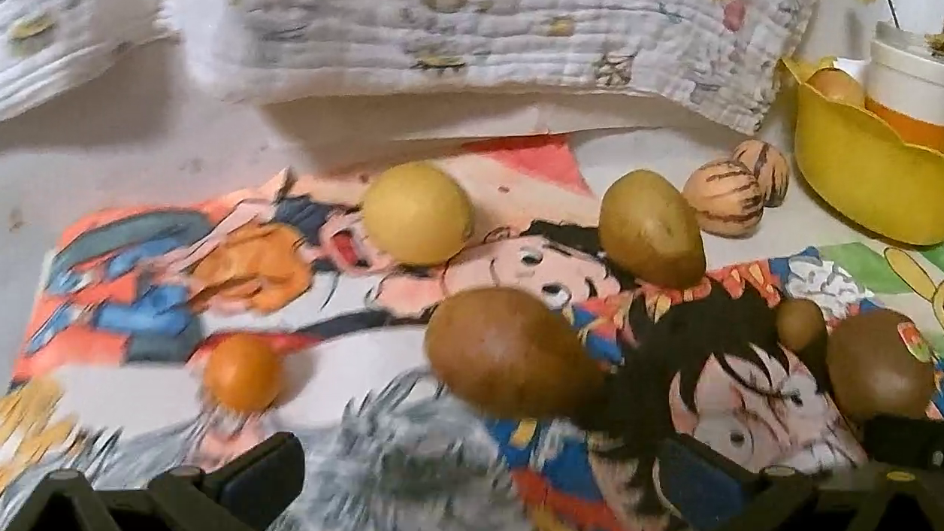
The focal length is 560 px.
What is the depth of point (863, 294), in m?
0.299
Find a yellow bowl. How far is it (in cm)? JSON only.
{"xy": [909, 193], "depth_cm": 31.4}
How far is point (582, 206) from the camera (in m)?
0.372
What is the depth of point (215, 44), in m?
0.225
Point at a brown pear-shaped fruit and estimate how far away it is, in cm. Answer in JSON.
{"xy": [499, 346], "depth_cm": 20.8}
